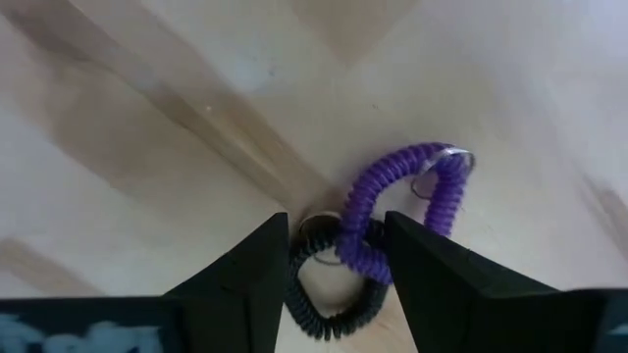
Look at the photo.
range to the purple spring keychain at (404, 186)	4.8 inches
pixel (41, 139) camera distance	4.4 inches
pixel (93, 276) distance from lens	5.2 inches
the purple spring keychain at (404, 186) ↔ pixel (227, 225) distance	2.8 inches
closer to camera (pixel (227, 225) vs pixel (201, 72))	pixel (201, 72)
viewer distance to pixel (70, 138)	4.4 inches
